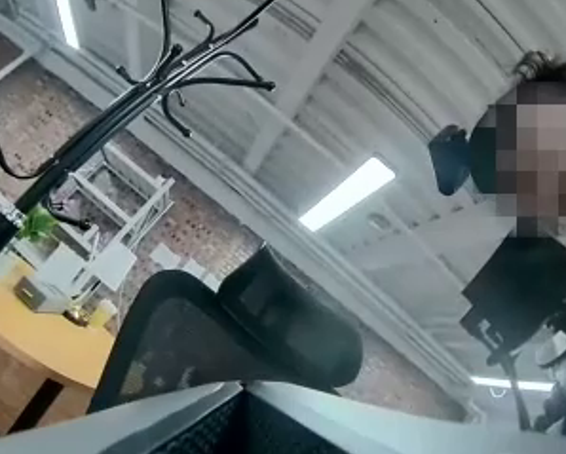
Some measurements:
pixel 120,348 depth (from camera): 0.3 meters
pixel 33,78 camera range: 2.7 meters
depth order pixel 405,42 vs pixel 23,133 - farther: pixel 23,133
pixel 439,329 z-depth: 3.5 meters
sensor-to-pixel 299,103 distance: 2.1 meters
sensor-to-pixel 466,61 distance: 1.5 meters
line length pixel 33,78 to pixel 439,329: 6.3 meters
